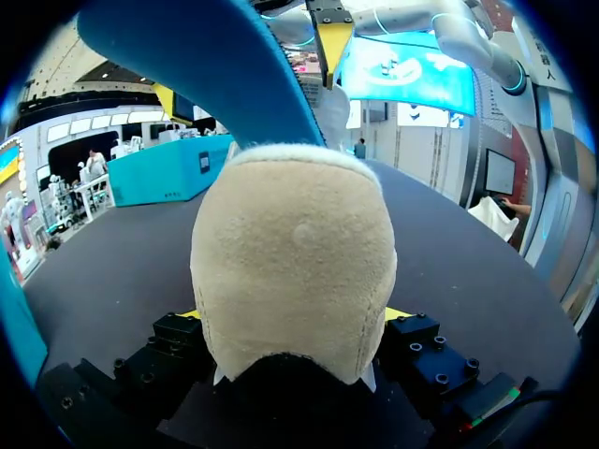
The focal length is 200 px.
Seen from the camera, the spot at pixel <398, 284> lies at a depth of 0.16 metres.
The photo places the spot at pixel <205, 144> at a depth of 0.44 metres.
From where the picture was taken, the spot at pixel <169, 172> is about 0.36 metres away.
In this image, the spot at pixel <440, 265> is behind the spot at pixel <279, 257> by roughly 0.13 metres.
In the real scene, the spot at pixel <398, 284> and the spot at pixel <426, 176> are separated by 4.23 metres, point to point.
The camera depth at the spot at pixel <426, 176> is 3.35 metres.
The z-distance from the camera to the spot at pixel <378, 140> is 5.05 metres.
